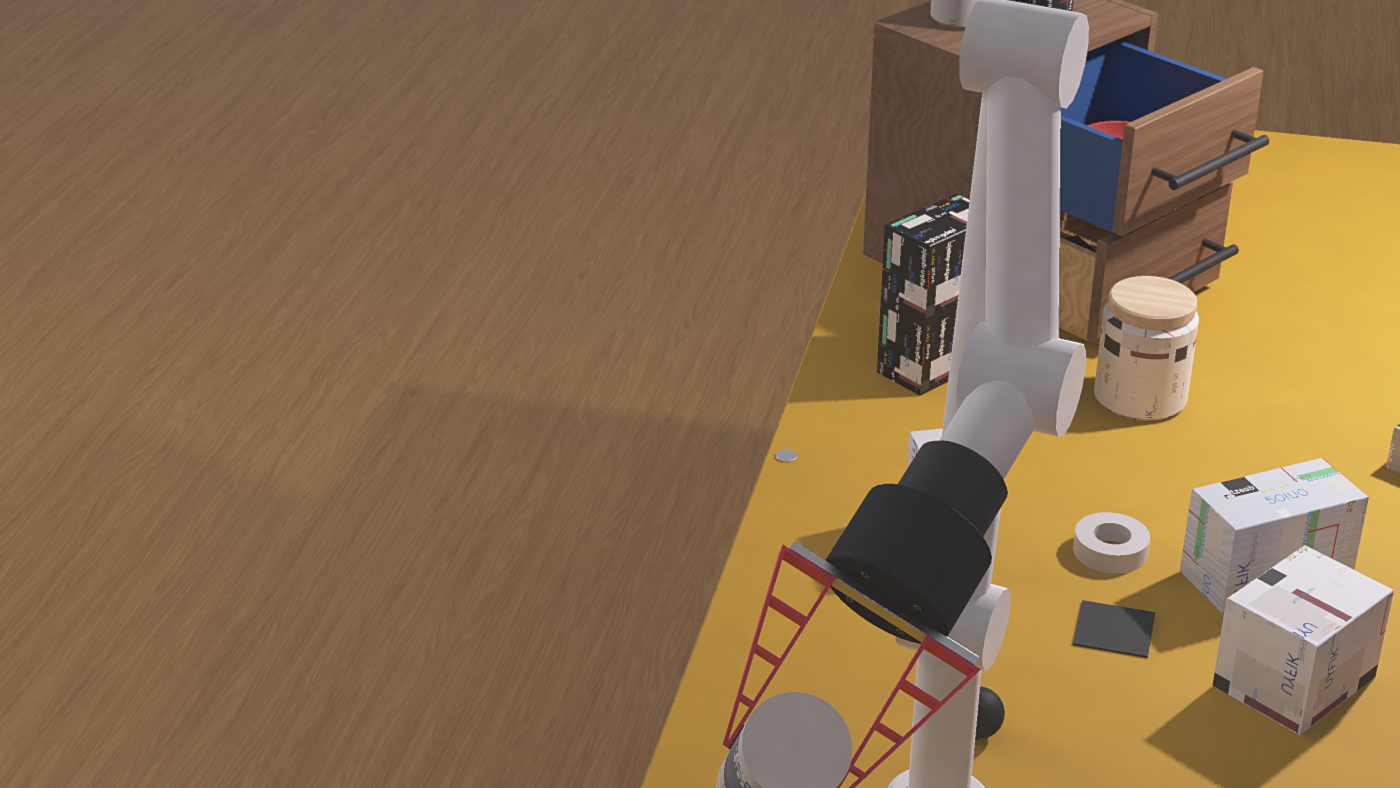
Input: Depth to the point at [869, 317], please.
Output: The depth is 2.20 m.
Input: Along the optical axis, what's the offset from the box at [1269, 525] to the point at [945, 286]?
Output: 0.28 m, approximately.
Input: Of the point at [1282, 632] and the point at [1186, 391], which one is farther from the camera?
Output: The point at [1186, 391], I'd say.
